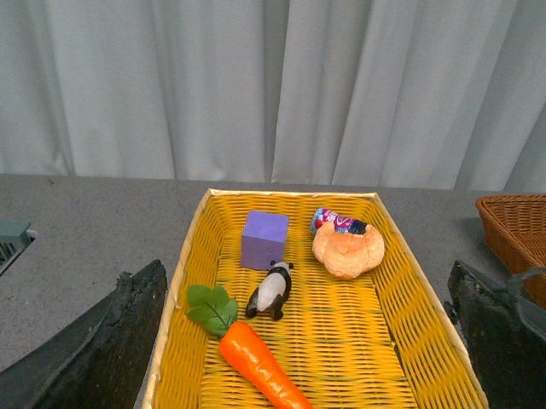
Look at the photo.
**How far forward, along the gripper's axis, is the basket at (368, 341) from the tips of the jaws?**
About 18.8cm.

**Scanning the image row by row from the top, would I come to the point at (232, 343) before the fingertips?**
No.

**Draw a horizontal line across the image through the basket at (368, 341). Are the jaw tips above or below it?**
Above.

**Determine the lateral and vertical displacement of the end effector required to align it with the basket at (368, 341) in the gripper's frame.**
Right: 10.3cm, down: 26.7cm.

